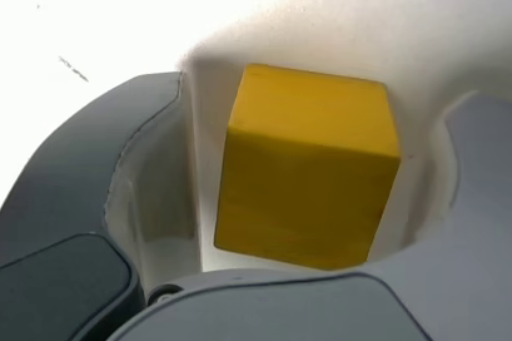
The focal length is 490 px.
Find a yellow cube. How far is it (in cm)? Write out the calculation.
Location: (307, 166)
Edges: (223, 157), (393, 182)
Size in the image = sqrt((393 - 223)**2 + (182 - 157)**2) = 172 px
Real size ~ 4.0 cm
Distance from the camera = focal length * real size / size in the image = 490 * 4.0 / 172 = 11.4 cm
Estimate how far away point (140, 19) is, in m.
0.150
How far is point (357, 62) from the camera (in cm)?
14.2
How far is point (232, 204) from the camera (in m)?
0.126
